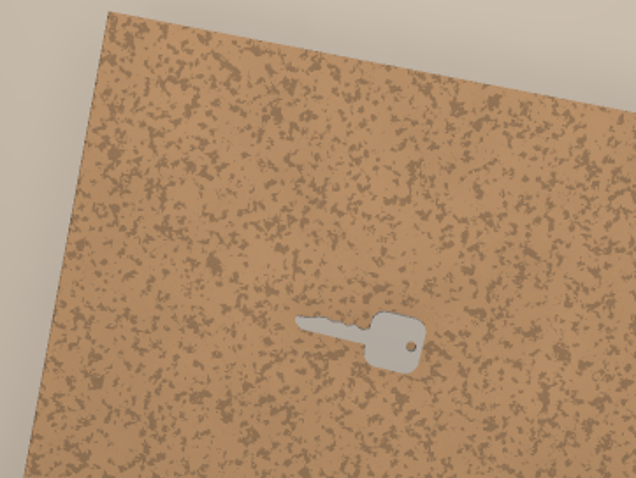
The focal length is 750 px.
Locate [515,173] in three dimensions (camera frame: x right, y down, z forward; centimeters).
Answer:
(7.7, -2.6, 28.6)

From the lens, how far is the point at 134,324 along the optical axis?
296 mm

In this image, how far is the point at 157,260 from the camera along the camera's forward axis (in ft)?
0.965

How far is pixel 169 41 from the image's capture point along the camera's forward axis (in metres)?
0.287

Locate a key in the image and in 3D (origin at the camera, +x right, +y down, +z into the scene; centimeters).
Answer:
(376, 338), at (2.3, 3.8, 29.0)

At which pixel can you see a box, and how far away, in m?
[350, 227], 0.290 m

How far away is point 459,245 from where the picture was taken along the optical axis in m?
0.289

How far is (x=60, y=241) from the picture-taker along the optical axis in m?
0.338

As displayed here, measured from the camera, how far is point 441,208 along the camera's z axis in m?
0.288

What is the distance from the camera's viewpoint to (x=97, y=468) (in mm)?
302

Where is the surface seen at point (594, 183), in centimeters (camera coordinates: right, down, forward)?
(10.8, -2.2, 28.6)

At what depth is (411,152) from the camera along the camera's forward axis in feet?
0.942
